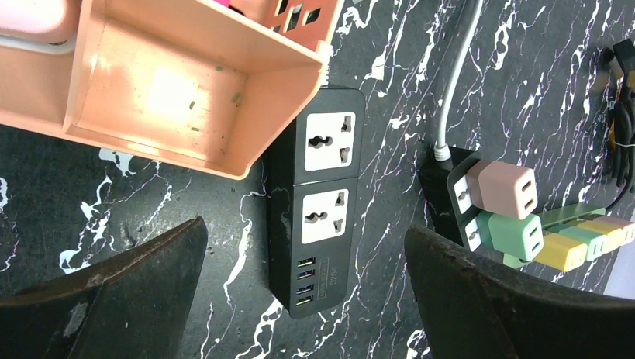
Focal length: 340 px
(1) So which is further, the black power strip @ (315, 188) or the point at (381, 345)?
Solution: The point at (381, 345).
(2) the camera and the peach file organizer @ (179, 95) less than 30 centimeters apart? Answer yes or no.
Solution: Yes.
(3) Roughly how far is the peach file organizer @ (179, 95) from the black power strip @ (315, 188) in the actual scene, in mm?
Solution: 96 millimeters.
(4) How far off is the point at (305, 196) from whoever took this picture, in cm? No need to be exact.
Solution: 20 centimeters.
